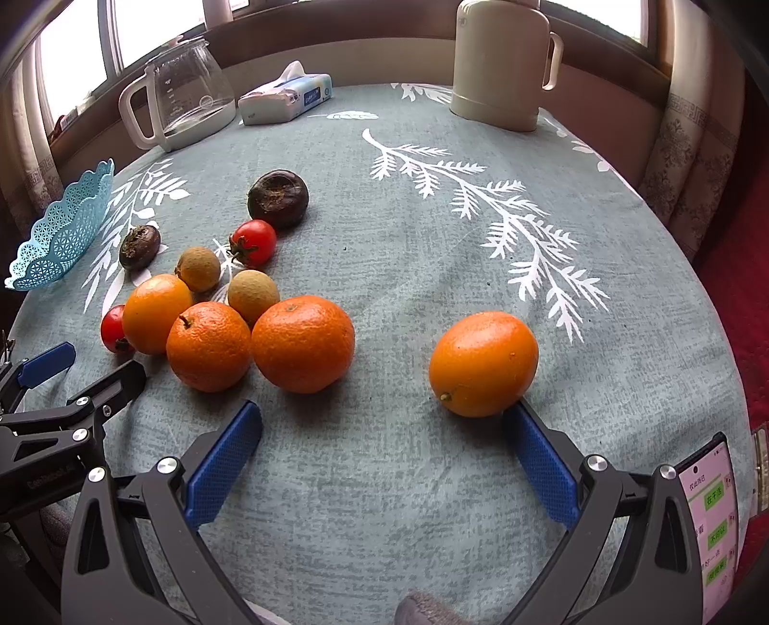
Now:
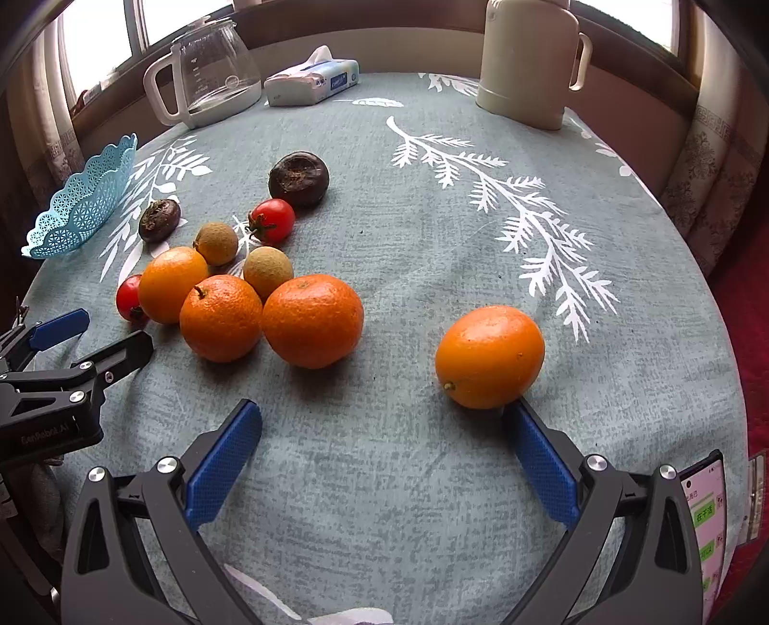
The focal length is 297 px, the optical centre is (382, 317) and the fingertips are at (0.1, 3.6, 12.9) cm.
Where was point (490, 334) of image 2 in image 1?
[479, 338]
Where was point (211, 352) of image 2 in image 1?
[201, 382]
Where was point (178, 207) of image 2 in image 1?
[157, 233]
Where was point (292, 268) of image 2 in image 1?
[277, 291]
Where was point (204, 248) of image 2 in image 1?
[187, 274]
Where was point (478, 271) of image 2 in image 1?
[466, 280]
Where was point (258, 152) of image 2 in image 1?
[235, 173]
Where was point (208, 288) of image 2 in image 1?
[193, 316]
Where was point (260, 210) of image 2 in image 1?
[241, 232]
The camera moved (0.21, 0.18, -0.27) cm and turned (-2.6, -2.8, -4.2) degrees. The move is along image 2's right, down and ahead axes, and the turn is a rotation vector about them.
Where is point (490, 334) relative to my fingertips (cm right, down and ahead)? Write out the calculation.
Same point in image 1: (479, 338)
Lens distortion: small
With the camera's turn undone = (479, 338) rotated by (2.6, 2.8, 4.2) degrees = (494, 332)
Disparity in x = 494 − 490 = 4 px, too small to triangulate
Depth ≈ 9.3 cm
Right of the camera ≈ 3.6 cm
Down from the camera ≈ 0.6 cm
From the fingertips = (right, down, depth) − fingertips = (3.6, 0.6, 9.3) − (0.1, 3.6, 12.9) = (3.5, -3.0, -3.6) cm
Is that point where the fingertips would close? no
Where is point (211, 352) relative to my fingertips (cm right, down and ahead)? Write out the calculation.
Same point in image 1: (201, 382)
Lens distortion: too large to triangulate
Depth ≈ 11.0 cm
Right of the camera ≈ -7.3 cm
Down from the camera ≈ 1.5 cm
From the fingertips = (right, down, depth) − fingertips = (-7.3, 1.5, 11.0) − (0.1, 3.6, 12.9) = (-7.4, -2.1, -1.9) cm
Is that point where the fingertips would close? no
